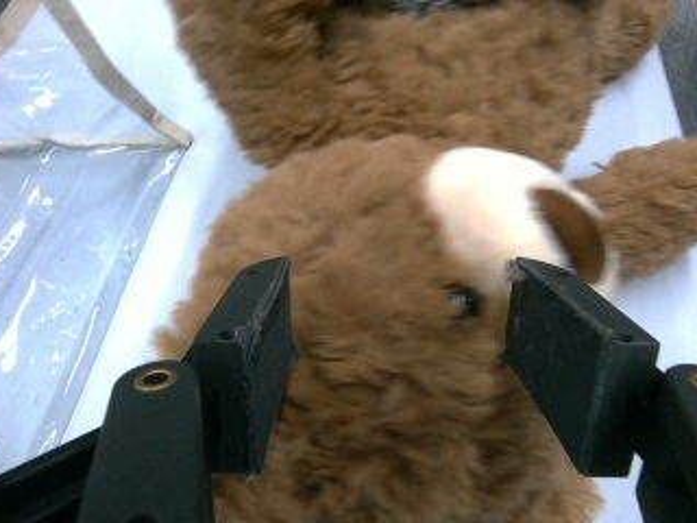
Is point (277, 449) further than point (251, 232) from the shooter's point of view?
No

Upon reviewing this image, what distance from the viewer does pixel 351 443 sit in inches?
4.46

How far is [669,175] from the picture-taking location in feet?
0.562

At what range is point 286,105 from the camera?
0.634ft

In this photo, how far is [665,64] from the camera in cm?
116.2

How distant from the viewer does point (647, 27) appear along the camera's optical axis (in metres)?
0.251

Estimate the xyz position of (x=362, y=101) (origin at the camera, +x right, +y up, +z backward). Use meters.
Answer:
(0.006, 0.063, -0.185)

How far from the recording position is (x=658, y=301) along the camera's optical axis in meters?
0.200

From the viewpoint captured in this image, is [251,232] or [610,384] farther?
[251,232]

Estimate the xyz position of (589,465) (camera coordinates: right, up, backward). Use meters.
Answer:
(0.037, -0.031, -0.070)

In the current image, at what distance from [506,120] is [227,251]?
0.123m

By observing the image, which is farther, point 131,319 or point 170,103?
point 170,103

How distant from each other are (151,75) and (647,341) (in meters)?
0.372

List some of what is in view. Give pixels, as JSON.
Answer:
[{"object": "pale snout", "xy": [491, 205]}]

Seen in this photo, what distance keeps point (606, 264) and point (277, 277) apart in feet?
0.299

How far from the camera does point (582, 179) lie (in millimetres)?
191

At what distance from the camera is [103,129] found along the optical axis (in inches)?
12.79

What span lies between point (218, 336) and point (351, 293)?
1.92 inches
